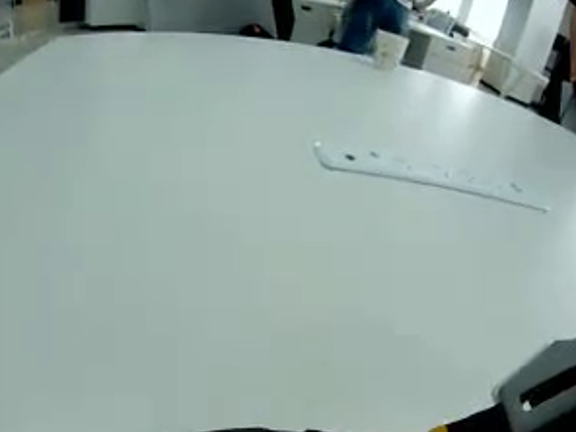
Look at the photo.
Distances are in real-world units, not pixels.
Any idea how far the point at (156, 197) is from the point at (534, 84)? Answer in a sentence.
The direct distance between the point at (156, 197) and the point at (534, 84) works out to 5.350 meters.
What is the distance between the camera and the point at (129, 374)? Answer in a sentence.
In camera coordinates, the point at (129, 374) has a depth of 0.169 meters.
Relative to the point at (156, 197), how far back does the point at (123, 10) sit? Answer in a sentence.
Depth-wise, the point at (123, 10) exceeds the point at (156, 197) by 3.194 meters.
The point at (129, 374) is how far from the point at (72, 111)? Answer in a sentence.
As the crow flies, the point at (72, 111) to the point at (129, 374) is 0.343 meters.
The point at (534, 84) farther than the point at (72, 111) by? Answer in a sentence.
Depth-wise, the point at (534, 84) exceeds the point at (72, 111) by 3.856 meters.
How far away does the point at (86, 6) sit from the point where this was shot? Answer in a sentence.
The point at (86, 6) has a depth from the camera of 3.462 meters.
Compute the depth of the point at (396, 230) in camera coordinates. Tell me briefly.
The point at (396, 230) is at a depth of 0.309 meters.
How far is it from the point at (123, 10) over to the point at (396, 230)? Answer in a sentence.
The 3D distance between the point at (123, 10) and the point at (396, 230) comes to 4.159 meters.
